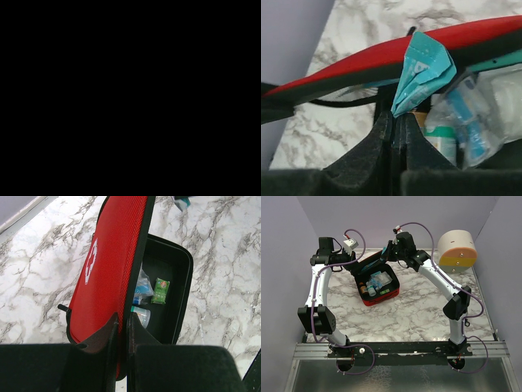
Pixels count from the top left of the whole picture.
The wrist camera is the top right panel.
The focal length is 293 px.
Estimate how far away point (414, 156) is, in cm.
8.7
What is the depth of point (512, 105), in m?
0.358
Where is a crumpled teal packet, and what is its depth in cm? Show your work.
Pixel: (422, 74)
Edges: (402, 73), (445, 84)
Size in the image = sqrt((445 - 402)^2 + (84 - 73)^2) = 44 px
Real size ≈ 1.9 cm
Depth = focal length * real size / size in the image = 293 * 1.9 / 44 = 12.7 cm
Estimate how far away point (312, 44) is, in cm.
67.5
